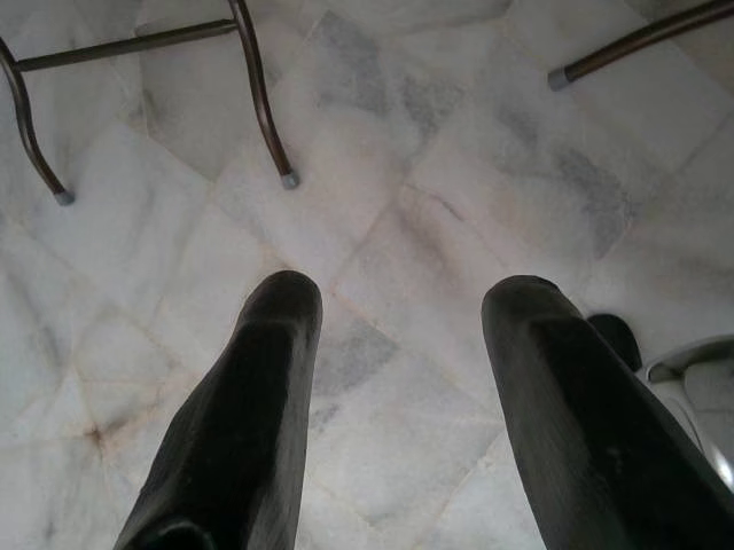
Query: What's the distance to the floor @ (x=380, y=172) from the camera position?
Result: 26.6 inches.
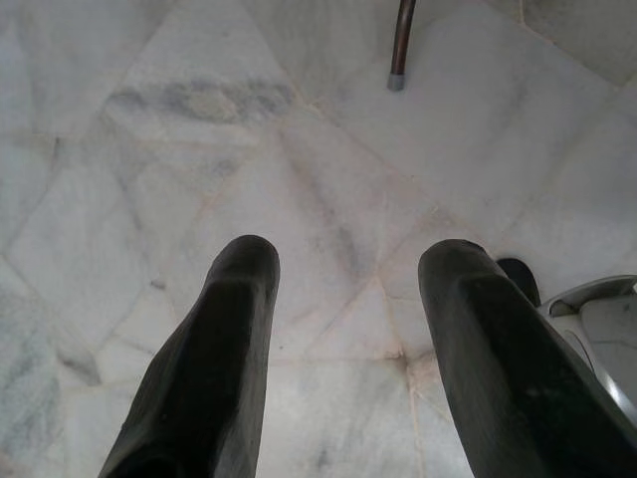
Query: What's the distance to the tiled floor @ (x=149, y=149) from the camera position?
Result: 29.1 inches.
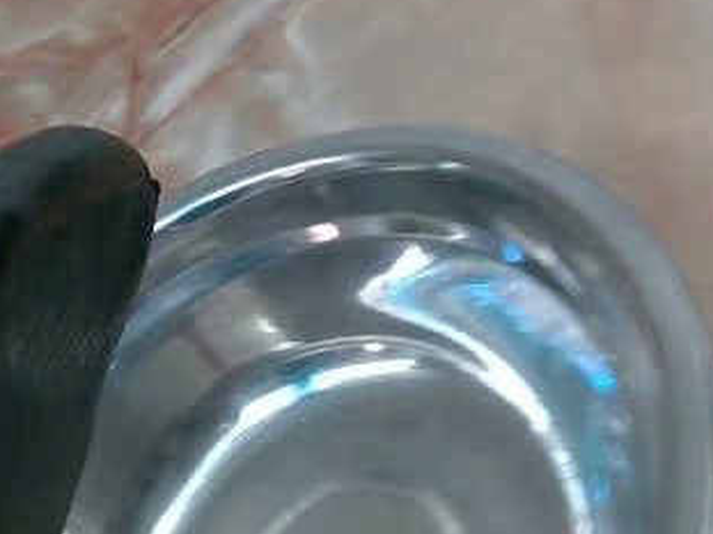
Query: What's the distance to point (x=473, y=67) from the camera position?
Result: 9.7 inches.
